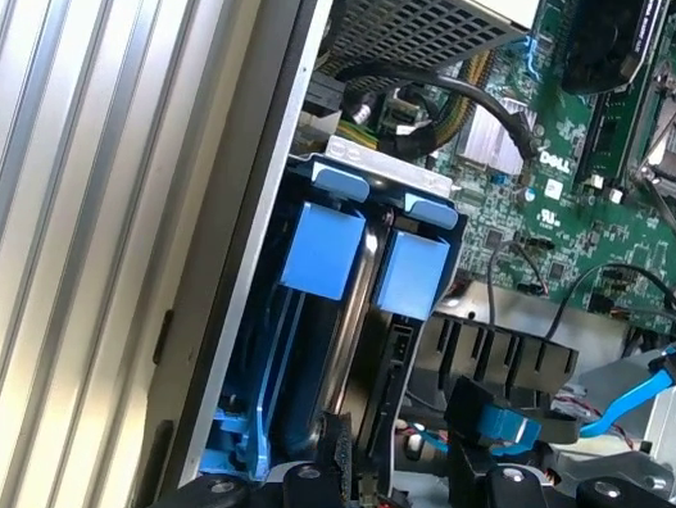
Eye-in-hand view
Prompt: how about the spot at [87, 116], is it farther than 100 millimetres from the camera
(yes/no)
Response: Yes

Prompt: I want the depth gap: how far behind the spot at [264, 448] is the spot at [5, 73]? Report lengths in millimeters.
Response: 84 millimetres

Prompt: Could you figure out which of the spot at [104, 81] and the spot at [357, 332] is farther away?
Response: The spot at [104, 81]

